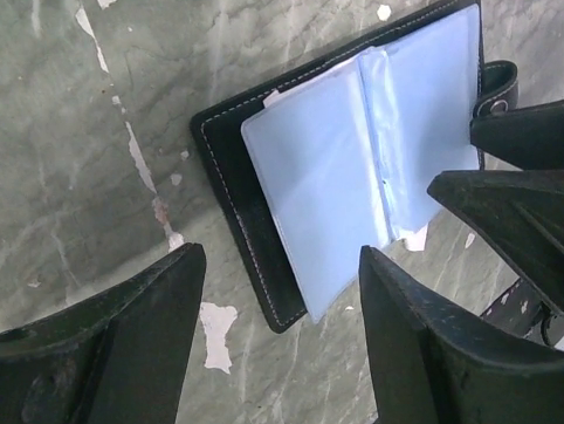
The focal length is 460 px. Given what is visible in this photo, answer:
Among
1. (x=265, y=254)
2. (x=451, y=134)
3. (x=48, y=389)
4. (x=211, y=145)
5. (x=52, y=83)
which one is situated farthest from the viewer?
(x=451, y=134)

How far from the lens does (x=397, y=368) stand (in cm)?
10.2

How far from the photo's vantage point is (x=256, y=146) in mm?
162

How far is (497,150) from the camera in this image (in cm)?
23.4

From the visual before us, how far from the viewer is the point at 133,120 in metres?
0.144

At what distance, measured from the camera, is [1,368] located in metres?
0.055

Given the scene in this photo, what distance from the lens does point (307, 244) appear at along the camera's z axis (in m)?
0.188

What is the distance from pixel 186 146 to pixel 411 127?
104mm

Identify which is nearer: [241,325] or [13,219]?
[13,219]

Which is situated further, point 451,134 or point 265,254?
point 451,134

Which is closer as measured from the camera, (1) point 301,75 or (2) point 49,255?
(2) point 49,255

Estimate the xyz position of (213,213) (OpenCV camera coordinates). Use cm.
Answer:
(-2.5, 0.1, 17.2)

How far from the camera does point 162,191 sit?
0.516 ft

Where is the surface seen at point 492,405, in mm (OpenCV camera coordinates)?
(25, 23, 54)

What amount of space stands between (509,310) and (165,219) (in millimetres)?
301

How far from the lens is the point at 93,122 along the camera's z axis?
0.138 meters

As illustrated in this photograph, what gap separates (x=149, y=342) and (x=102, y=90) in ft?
0.249

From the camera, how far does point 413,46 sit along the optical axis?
193 millimetres

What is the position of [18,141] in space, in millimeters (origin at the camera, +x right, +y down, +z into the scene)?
(-73, -20, 128)

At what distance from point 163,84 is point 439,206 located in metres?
0.156

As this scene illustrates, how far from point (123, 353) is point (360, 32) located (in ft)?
0.500

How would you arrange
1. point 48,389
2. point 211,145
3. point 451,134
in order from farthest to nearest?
point 451,134, point 211,145, point 48,389
